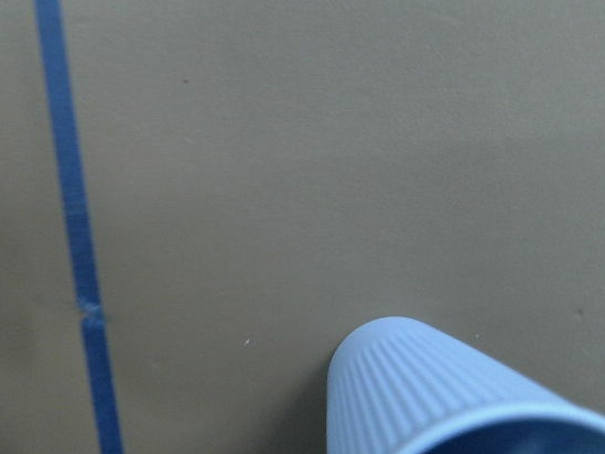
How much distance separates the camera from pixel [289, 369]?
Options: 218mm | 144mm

218mm

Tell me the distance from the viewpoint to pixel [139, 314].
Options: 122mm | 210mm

210mm

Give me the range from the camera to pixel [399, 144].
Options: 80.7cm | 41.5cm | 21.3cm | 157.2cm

21.3cm

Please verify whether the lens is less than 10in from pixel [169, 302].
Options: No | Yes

Yes

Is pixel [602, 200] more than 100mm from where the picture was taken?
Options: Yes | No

Yes

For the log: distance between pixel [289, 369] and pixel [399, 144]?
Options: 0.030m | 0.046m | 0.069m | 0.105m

0.105m

